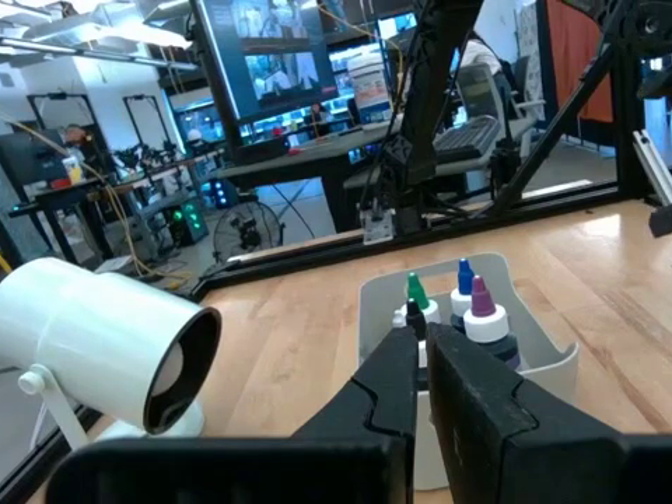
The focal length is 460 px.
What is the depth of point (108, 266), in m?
4.122
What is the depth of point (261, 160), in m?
1.313
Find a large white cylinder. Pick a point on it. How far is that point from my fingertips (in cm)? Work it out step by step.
Where the fingertips would meet: pixel (416, 336), depth ≈ 11.0 cm
Large white cylinder: pixel (88, 324), depth ≈ 34.2 cm
Ahead = object depth - fingertip depth = 34.2 - 11.0 = 23.2 cm
Right of the fingertips ≈ -22.7 cm
Down from the fingertips ≈ 3.2 cm
Straight-line distance = √(ahead² + right² + down²) = √(23.2² + (-22.7)² + 3.2²) = 32.6 cm
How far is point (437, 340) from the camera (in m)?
0.095
